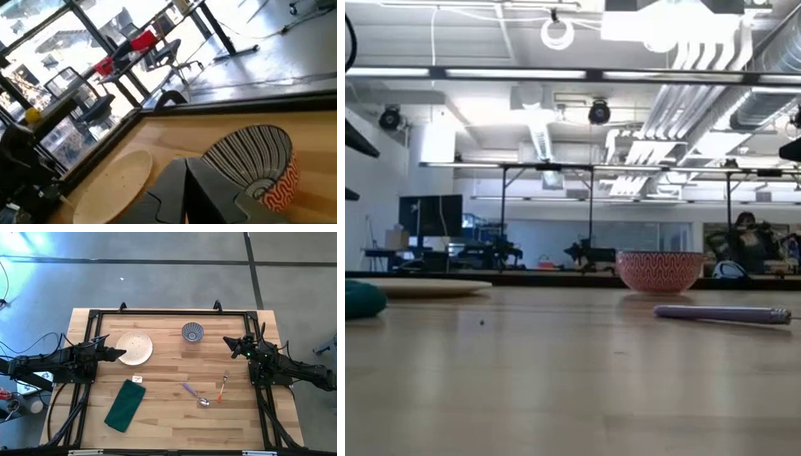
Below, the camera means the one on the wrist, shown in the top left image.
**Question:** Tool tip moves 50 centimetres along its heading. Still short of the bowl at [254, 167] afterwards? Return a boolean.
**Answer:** False

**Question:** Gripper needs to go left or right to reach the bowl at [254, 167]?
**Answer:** Right

